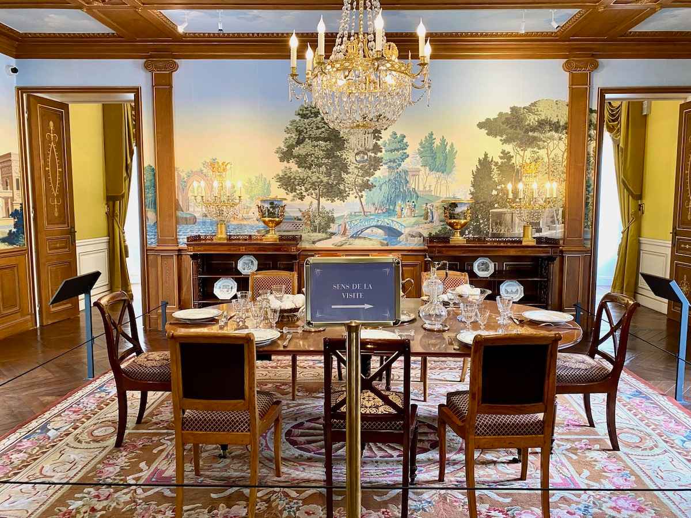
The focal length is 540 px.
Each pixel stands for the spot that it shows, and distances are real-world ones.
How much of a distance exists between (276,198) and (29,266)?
3.16 metres

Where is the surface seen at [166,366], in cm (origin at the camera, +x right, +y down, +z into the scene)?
(-115, 69, 349)

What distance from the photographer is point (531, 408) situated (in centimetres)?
266

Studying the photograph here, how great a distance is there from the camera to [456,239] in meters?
6.39

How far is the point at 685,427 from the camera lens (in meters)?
3.77

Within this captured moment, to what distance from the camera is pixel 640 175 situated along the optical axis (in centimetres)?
825

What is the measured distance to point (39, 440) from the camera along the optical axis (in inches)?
141

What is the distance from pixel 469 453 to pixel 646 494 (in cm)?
111

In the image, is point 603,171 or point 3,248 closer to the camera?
point 3,248

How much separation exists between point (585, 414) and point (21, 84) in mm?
7058

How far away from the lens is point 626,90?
6.48m

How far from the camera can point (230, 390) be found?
8.75 ft

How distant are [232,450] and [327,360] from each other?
1.36 metres

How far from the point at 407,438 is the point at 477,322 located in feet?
3.77

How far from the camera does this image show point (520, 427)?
107 inches

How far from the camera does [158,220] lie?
21.8ft

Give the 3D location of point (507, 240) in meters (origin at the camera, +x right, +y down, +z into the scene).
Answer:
(1.93, -0.22, 6.44)

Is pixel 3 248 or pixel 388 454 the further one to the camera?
pixel 3 248

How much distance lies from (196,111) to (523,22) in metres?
3.92

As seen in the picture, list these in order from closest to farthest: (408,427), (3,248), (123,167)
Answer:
1. (408,427)
2. (3,248)
3. (123,167)

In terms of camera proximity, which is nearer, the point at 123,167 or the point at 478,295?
the point at 478,295

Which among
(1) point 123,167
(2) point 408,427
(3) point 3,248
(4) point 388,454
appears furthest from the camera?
(1) point 123,167

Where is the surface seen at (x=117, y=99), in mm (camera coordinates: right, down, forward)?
(-2887, -2021, 6844)
